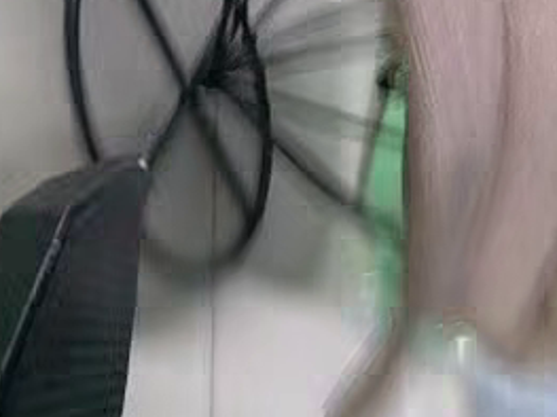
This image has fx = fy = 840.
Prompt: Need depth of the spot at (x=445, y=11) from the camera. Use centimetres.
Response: approximately 11.3 cm

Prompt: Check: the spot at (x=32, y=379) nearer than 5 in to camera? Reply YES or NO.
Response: YES

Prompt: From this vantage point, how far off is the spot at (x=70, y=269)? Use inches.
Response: approximately 2.9 in

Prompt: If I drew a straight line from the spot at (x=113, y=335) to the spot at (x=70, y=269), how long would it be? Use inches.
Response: approximately 0.6 in

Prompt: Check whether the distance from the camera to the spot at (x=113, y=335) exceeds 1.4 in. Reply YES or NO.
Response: YES

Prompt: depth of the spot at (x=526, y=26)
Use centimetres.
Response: approximately 14.2 cm

